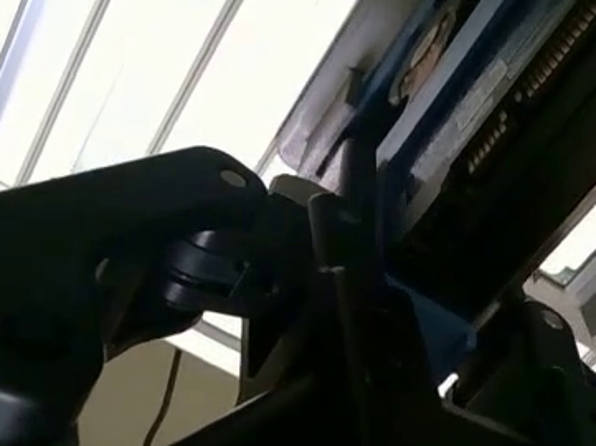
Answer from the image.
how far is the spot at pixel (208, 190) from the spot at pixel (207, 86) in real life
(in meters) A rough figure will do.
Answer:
0.16 meters
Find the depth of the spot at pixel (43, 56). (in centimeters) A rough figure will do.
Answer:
26 centimeters from the camera.
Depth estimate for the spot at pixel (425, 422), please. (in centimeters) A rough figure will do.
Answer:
Around 7 centimeters.
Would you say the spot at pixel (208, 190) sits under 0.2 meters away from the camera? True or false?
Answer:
True.
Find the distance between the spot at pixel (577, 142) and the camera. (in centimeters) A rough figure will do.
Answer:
I'd say 10 centimeters.
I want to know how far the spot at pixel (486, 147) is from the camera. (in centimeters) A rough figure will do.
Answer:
I'd estimate 10 centimeters.
